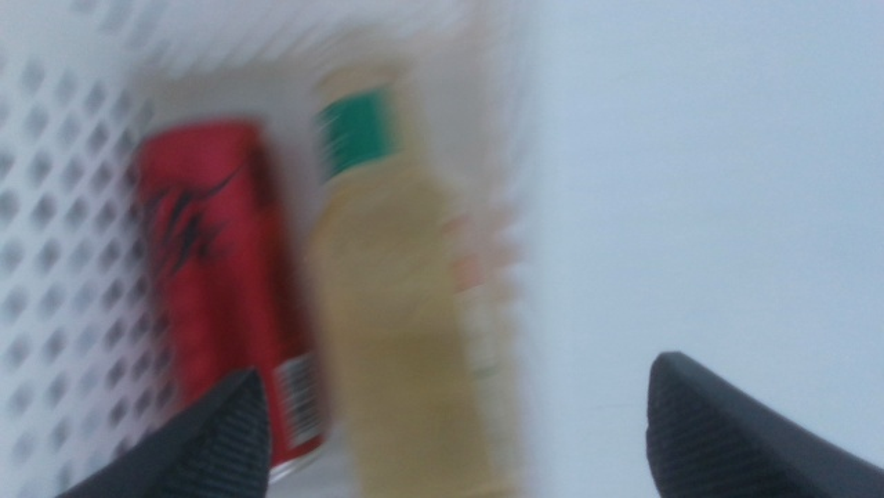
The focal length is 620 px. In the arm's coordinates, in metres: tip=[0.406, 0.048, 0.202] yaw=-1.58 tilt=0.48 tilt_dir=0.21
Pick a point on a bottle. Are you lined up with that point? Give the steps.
Bottle: pixel (421, 410)
Where the gripper would land: (501, 342)
Error right in the picture ≈ -0.027 m
Error up in the picture ≈ -0.019 m
Picture right, in the arm's axes = (cos(yaw), sin(yaw)) = (cos(-1.58), sin(-1.58)) = (-0.009, -1.000)
Picture up, in the arm's axes = (-sin(yaw), cos(yaw)) = (1.000, -0.009)
Move = error right × picture right + error up × picture up = -0.027 × (-0.009, -1.000) + (-0.019) × (1.000, -0.009) = (-0.019, 0.027) m
Goal = tip + move = (0.406, 0.048) + (-0.019, 0.027) = (0.387, 0.075) m
Length of the move = √((-0.019)² + 0.027²) = 0.033 m
Lined up (within 0.02 m)? 0.033 ≥ 0.02, so no
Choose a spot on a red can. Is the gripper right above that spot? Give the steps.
Red can: pixel (228, 289)
Where the gripper would land: (501, 342)
Error right in the picture ≈ -0.098 m
Error up in the picture ≈ 0.028 m
Picture right, in the arm's axes = (cos(yaw), sin(yaw)) = (cos(-1.58), sin(-1.58)) = (-0.009, -1.000)
Picture up, in the arm's axes = (-sin(yaw), cos(yaw)) = (1.000, -0.009)
Move = error right × picture right + error up × picture up = -0.098 × (-0.009, -1.000) + 0.028 × (1.000, -0.009) = (0.029, 0.098) m
Goal = tip + move = (0.406, 0.048) + (0.029, 0.098) = (0.435, 0.146) m
Length of the move = √(0.029² + 0.098²) = 0.102 m
Lined up (within 0.02 m)? 0.102 ≥ 0.02, so no
